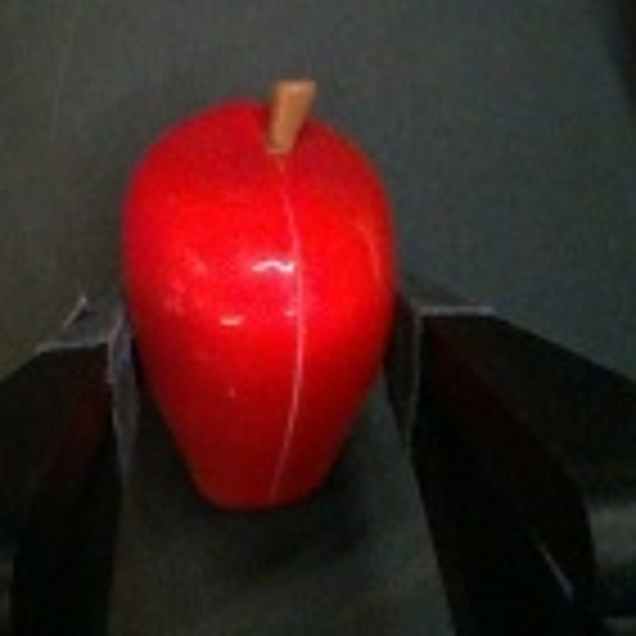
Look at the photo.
Depth of the apple at [263, 304] from the viewer?
A) 22.5 centimeters B) 11.0 centimeters
B
Depth of pixel [534, 187] from the viewer?
A) 11.0 centimeters B) 3.9 centimeters C) 18.5 centimeters D) 6.6 centimeters
C
Depth of pixel [119, 313] from the viewer?
A) 40.3 centimeters B) 12.2 centimeters C) 22.2 centimeters
B
Depth of pixel [575, 232] from the viewer?
A) 12.7 centimeters B) 18.8 centimeters C) 27.6 centimeters D) 8.7 centimeters
B
Depth of pixel [51, 372] from the viewer?
A) 5.5 centimeters B) 10.2 centimeters
B
Depth of pixel [56, 29] from the viewer?
A) 9.5 centimeters B) 46.3 centimeters C) 27.3 centimeters D) 16.1 centimeters
D
What's the distance from my viewpoint to pixel [539, 403]?
A) 9.5 centimeters B) 17.6 centimeters
A
